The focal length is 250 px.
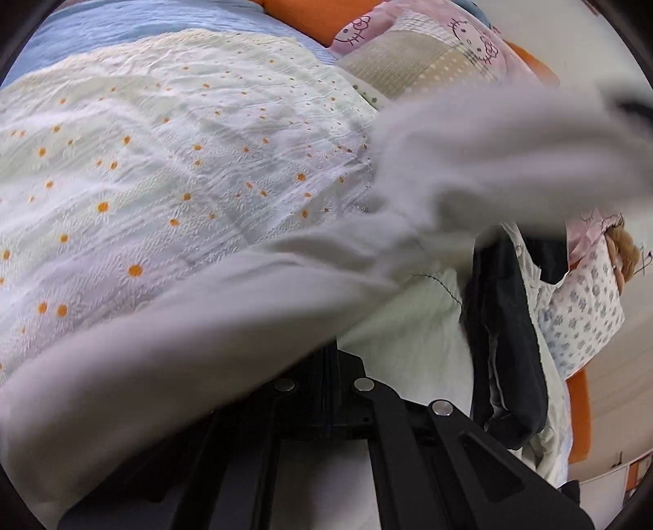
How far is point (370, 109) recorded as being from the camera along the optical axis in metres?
0.34

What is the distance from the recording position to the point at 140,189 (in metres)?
0.09

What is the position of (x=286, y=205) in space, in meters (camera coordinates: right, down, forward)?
(-0.023, -0.039, 0.146)

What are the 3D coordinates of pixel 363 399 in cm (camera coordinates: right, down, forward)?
(1.2, 4.1, 7.3)

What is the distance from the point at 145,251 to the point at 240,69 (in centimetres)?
22.7

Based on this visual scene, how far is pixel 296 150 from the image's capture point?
0.18 metres

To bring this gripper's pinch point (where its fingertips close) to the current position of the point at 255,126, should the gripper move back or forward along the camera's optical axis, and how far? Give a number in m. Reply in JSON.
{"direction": "forward", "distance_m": 0.032}

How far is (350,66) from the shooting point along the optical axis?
34.6cm

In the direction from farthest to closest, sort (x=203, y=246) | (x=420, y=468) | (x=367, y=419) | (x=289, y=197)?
(x=289, y=197), (x=203, y=246), (x=367, y=419), (x=420, y=468)

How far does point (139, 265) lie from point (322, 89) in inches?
11.75

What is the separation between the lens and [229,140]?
0.461ft

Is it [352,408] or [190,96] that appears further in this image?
[190,96]

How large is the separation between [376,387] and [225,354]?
0.162ft

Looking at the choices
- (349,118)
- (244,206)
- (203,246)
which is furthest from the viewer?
(349,118)

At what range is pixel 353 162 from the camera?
0.22 meters

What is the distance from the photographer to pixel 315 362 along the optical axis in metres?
0.09

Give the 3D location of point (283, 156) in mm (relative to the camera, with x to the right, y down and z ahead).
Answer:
(-30, -81, 165)

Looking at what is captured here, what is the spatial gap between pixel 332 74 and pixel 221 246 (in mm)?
387

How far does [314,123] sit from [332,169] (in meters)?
0.07

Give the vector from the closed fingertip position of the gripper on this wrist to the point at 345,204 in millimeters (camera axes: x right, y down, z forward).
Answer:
(13, -85, 51)

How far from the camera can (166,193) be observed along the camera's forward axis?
101 millimetres

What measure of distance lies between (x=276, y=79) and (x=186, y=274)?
0.24m

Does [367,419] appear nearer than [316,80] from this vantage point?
Yes

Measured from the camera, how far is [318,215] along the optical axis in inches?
6.23

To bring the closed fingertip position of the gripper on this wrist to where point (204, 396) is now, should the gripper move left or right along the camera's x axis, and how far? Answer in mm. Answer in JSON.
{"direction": "left", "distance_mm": 37}

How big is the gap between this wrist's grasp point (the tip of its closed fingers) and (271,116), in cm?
17.9

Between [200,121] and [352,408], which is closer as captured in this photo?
[352,408]
